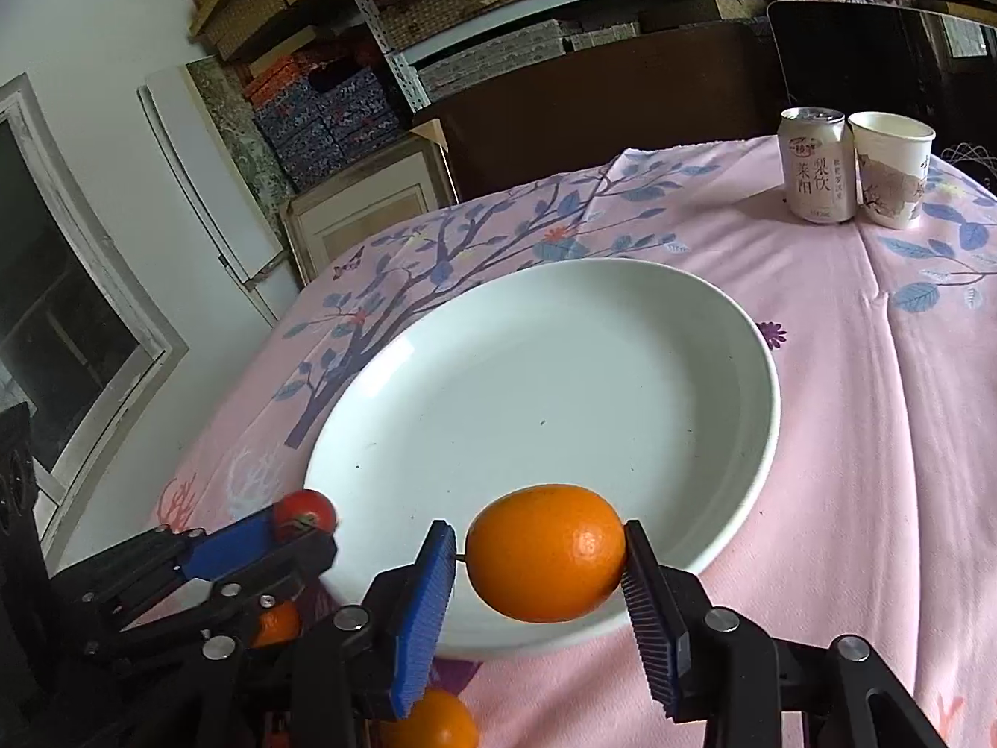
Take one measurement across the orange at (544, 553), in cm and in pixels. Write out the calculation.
True size ≈ 3.5 cm
Edge pixels: (544, 485), (544, 622)
Apparent size = 622 - 485 = 137 px
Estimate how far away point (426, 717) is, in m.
0.137
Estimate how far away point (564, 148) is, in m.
1.007
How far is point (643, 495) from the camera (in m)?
0.199
